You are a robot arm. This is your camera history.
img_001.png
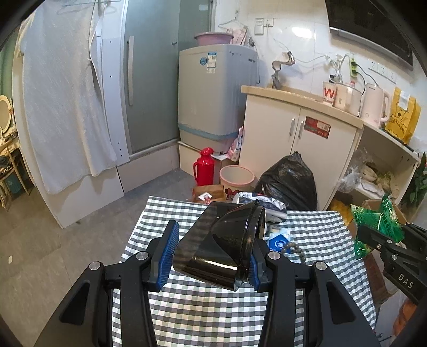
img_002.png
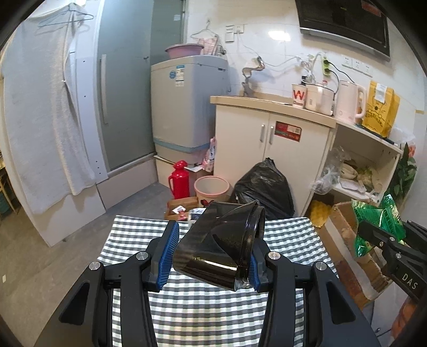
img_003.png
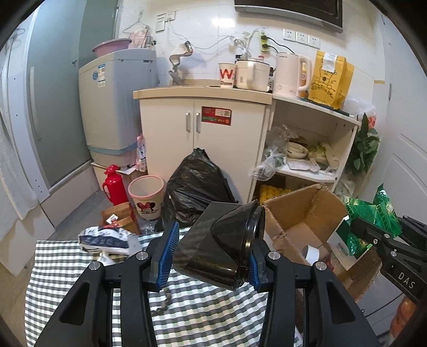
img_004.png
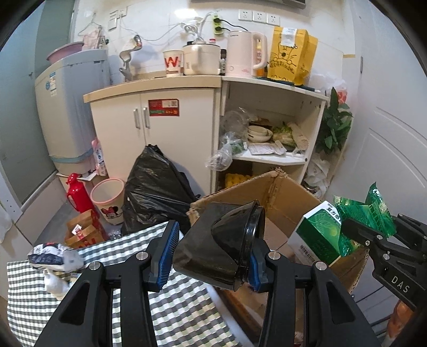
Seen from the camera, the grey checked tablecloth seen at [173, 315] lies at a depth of 199 mm.
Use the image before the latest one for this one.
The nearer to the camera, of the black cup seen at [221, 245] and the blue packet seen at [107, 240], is the black cup.
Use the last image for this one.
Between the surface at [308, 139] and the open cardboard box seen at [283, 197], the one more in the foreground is the open cardboard box seen at [283, 197].
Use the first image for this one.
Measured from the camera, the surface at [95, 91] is 691 mm away.
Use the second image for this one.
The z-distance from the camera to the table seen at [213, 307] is 241 mm.
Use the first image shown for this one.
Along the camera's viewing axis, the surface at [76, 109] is 641 mm out.
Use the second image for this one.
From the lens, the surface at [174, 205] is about 916 mm away.
